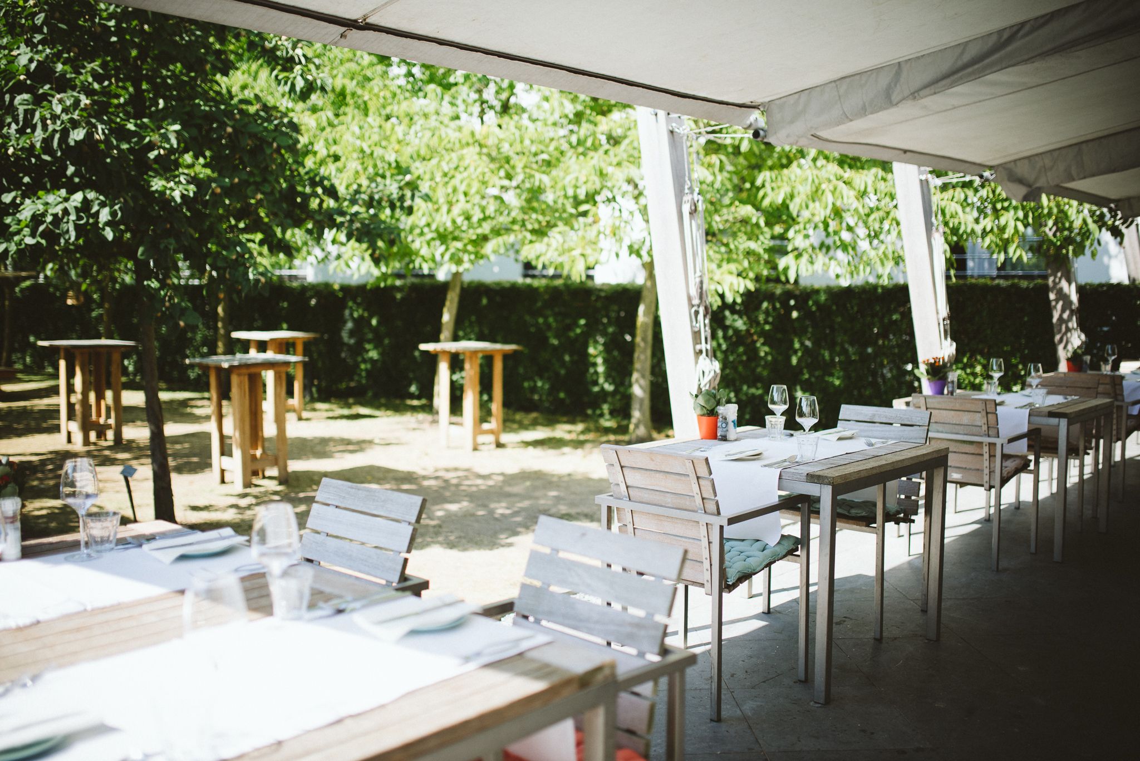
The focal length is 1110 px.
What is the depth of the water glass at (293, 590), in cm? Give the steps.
Edges: (296, 562), (296, 619)
Real span ≈ 10.3 cm
Span in the image = 619 - 562 = 57 px
Distance = focal length × real span / span in the image = 1110 × 10.3 / 57 = 200.6 cm
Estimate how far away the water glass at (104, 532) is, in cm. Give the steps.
Edges: (102, 510), (102, 553)
Real span ≈ 9.6 cm
Span in the image = 553 - 510 = 43 px
Distance = focal length × real span / span in the image = 1110 × 9.6 / 43 = 247.8 cm
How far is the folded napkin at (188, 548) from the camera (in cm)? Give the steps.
Edges: (151, 554), (245, 536)
Real span ≈ 21.5 cm
Span in the image = √((245 - 151)² + (554 - 536)²) = 96 px
Distance = focal length × real span / span in the image = 1110 × 21.5 / 96 = 248.6 cm
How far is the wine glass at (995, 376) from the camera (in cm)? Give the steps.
Edges: (998, 357), (992, 394)
Real span ≈ 21.5 cm
Span in the image = √((998 - 992)² + (394 - 357)²) = 37 px
Distance = focal length × real span / span in the image = 1110 × 21.5 / 37 = 645.0 cm
